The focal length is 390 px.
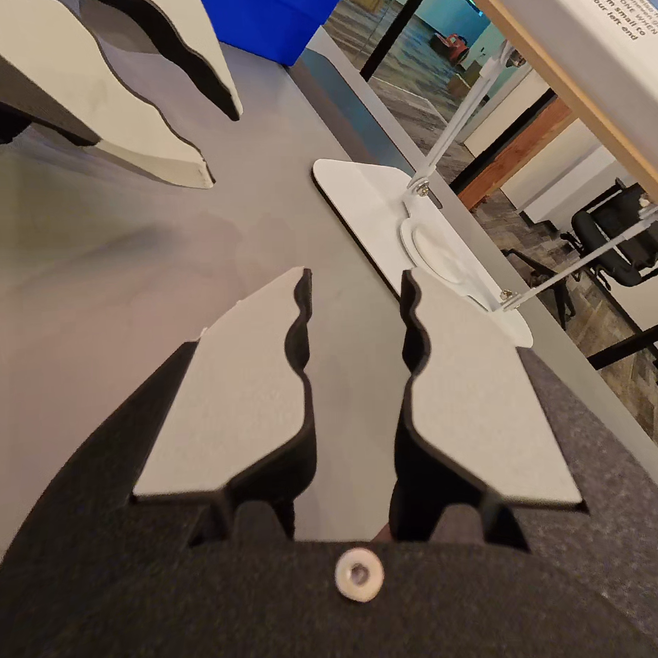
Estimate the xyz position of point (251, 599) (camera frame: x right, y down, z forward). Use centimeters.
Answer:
(-0.9, 3.2, 5.0)

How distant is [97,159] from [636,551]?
0.237 m

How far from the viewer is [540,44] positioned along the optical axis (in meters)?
0.210

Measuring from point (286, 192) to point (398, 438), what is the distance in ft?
0.737

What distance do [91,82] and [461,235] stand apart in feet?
1.183

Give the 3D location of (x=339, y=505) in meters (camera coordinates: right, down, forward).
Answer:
(0.006, 0.072, 0.169)

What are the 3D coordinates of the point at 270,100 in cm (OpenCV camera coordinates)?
(-4.9, -19.8, 32.8)

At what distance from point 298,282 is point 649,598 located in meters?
0.095

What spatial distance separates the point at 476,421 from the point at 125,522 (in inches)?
2.36

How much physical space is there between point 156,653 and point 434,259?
0.306m

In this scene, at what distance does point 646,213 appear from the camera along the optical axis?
0.710 feet

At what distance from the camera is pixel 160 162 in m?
0.157

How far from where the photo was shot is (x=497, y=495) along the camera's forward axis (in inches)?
2.46

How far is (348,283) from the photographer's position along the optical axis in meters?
0.254

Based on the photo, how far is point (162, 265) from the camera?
0.183 m

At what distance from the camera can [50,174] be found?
0.175 metres

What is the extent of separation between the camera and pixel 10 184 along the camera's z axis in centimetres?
16.3

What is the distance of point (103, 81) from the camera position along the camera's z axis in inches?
5.24
